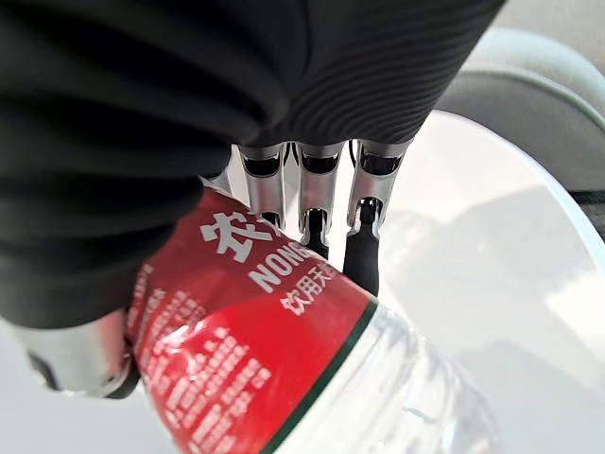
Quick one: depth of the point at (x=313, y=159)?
About 11.6 centimeters.
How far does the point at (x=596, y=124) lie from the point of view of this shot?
About 28.1 centimeters.
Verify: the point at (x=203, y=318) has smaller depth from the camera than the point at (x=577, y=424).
Yes.
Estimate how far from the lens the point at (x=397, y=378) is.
About 7.7 centimeters.
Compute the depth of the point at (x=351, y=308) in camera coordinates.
About 8.4 centimeters.
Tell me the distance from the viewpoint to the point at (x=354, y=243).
About 13.5 centimeters.
